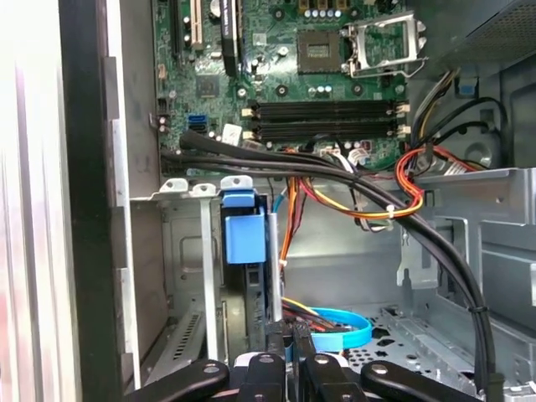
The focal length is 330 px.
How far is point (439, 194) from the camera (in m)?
0.287
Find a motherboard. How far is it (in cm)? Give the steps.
Location: (252, 71)
Endpoints: (157, 85), (404, 85)
Apparent span = 404 - 157 = 247 px
Actual span ≈ 24.3 cm
Depth = focal length · actual span / apparent span = 330 · 24.3 / 247 = 32.5 cm
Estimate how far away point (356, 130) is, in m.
0.322
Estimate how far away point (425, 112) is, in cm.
32.0
